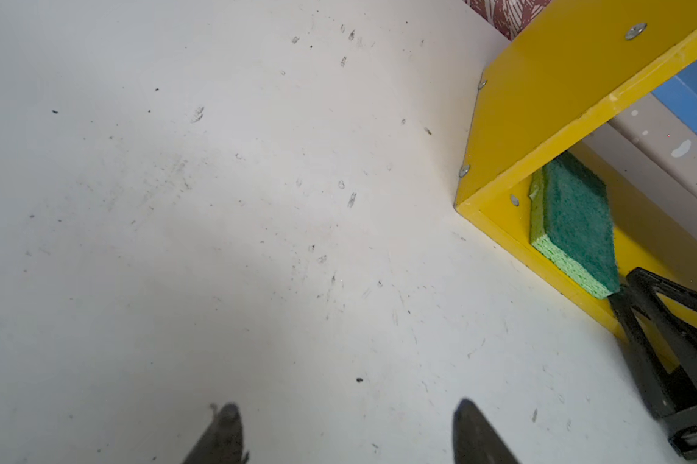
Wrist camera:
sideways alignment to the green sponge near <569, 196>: Right 7 inches.
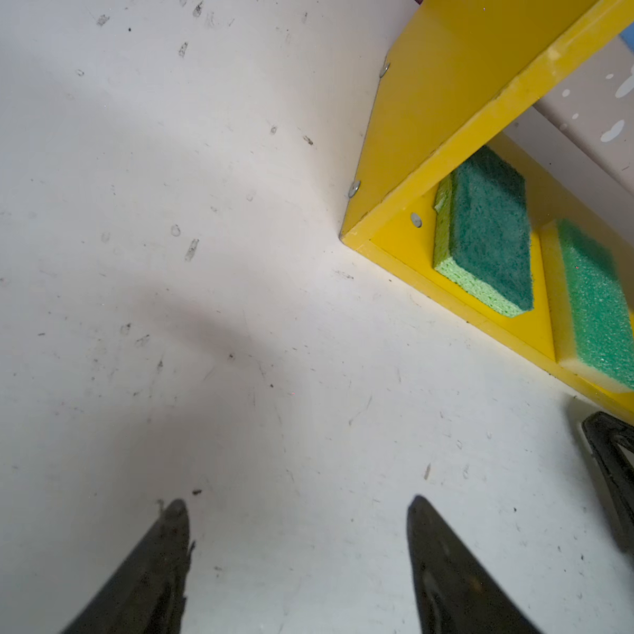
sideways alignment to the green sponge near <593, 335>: Right 8 inches.
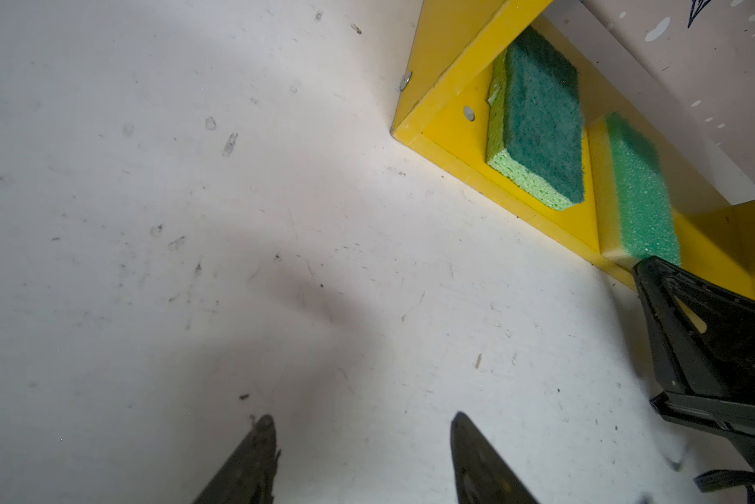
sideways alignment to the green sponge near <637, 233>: Right 8 inches.
